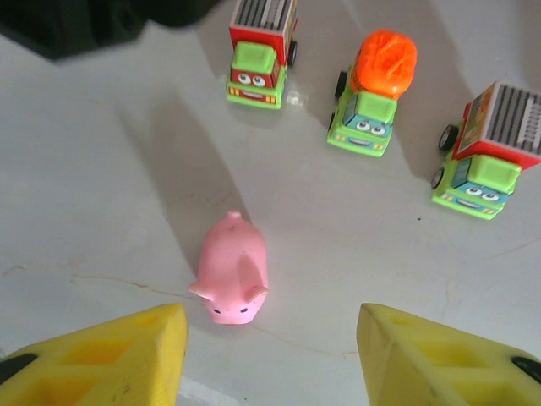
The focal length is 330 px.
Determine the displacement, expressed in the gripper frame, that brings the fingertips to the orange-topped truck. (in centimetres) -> right 4.2 cm, up 5.2 cm, forward 8.3 cm
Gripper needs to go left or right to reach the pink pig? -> left
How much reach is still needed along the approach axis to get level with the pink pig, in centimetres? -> 3.7 cm
